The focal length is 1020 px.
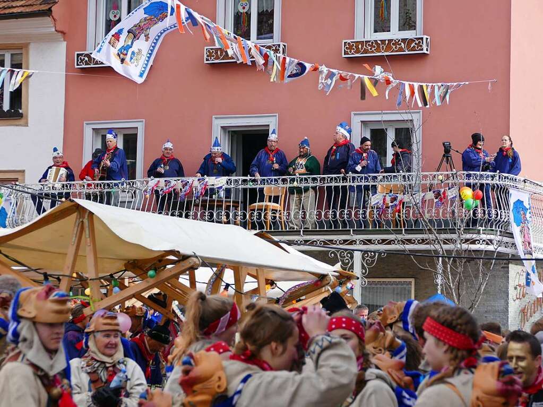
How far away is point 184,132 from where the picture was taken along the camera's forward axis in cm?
2200

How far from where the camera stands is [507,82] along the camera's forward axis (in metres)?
19.8

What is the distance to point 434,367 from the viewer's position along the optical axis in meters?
4.75

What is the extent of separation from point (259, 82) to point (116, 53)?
670cm

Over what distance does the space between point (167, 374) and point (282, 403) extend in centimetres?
197

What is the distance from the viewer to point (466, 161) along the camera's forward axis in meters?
18.8

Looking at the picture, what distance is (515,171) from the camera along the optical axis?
1894 centimetres

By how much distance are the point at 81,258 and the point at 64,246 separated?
24.4 inches

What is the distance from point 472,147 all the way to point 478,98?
5.03 feet

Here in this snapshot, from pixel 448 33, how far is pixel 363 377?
1591cm

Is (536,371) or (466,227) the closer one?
(536,371)

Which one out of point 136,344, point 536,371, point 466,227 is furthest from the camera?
point 466,227

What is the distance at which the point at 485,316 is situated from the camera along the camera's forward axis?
19.0 m

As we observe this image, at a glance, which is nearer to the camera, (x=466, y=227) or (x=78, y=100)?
(x=466, y=227)

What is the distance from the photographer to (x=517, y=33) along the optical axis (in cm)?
2023

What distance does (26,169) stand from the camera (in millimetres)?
22828

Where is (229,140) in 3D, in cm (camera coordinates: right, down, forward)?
(-92, -136, 2212)

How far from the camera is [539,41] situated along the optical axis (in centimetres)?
2119

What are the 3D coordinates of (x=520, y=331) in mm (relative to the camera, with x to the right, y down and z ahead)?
(1652, 847, 6770)

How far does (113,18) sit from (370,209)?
25.3 feet

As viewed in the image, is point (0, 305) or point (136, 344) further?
point (136, 344)

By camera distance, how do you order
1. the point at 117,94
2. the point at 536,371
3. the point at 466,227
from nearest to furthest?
the point at 536,371 → the point at 466,227 → the point at 117,94

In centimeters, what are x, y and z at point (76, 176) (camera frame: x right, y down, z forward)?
(-431, -59, 2261)
